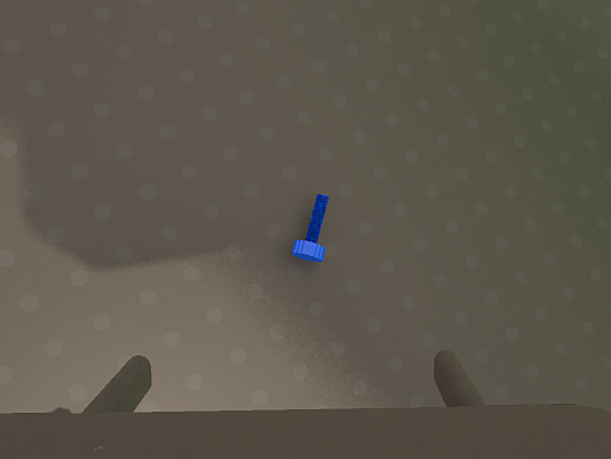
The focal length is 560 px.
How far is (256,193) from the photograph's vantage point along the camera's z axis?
261 millimetres

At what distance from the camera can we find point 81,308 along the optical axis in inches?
9.26

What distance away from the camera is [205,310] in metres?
0.247

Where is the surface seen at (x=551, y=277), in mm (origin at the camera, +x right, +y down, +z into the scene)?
(129, 25, 293)

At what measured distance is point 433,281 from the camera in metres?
0.276

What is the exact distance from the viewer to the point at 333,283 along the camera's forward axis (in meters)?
0.263

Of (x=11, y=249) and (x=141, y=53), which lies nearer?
(x=11, y=249)

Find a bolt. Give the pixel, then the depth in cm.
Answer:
(312, 234), 25.5 cm

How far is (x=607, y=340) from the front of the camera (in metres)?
0.295

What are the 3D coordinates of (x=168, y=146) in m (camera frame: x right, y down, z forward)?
(-0.062, -0.038, 0.255)

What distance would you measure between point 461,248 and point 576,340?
7.9cm

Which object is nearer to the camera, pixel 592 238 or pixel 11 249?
pixel 11 249

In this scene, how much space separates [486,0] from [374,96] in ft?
0.307

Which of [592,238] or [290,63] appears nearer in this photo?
[290,63]

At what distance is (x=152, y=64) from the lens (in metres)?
0.259

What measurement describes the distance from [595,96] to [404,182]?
5.30 inches

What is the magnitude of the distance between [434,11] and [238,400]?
0.731 ft

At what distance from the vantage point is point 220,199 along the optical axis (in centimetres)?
25.7
